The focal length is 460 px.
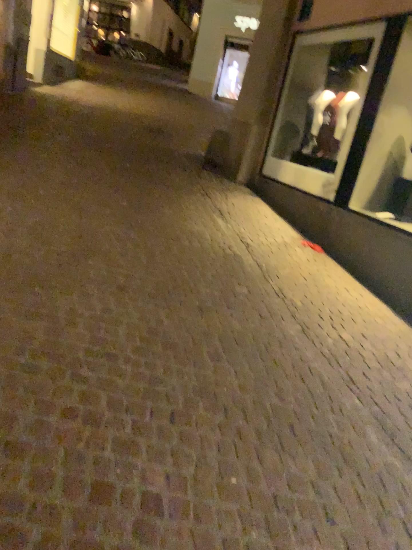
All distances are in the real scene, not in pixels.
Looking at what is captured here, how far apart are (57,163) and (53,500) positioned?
4119 mm

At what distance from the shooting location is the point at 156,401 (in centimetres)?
201

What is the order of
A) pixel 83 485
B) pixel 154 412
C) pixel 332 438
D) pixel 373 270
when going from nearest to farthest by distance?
pixel 83 485
pixel 154 412
pixel 332 438
pixel 373 270

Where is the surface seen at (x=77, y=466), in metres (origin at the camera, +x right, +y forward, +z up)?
(-0.44, 1.57, -0.68)

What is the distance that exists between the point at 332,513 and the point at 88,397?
3.49 feet

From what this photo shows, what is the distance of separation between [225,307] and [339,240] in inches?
81.0

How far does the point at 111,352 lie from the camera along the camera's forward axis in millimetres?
2238

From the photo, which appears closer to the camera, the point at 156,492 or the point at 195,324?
the point at 156,492

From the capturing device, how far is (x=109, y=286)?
287 cm

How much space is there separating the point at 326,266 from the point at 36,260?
8.89 ft

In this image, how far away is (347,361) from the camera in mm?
2893

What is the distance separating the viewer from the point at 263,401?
2.26 metres

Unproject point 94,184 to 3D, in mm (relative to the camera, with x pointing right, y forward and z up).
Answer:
(-1133, 4660, 859)

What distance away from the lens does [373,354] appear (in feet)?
10.0

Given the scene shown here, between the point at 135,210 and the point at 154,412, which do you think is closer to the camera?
the point at 154,412

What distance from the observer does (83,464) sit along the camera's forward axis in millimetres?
1585

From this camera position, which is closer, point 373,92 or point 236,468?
point 236,468

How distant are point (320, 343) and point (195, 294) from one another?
0.89 metres

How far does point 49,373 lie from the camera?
1952 millimetres

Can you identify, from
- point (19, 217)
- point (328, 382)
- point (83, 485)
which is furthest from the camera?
point (19, 217)

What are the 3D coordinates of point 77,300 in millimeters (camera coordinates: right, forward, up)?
(-725, 2584, -180)

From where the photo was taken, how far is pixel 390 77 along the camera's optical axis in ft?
14.0

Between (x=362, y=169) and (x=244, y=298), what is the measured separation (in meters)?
2.23
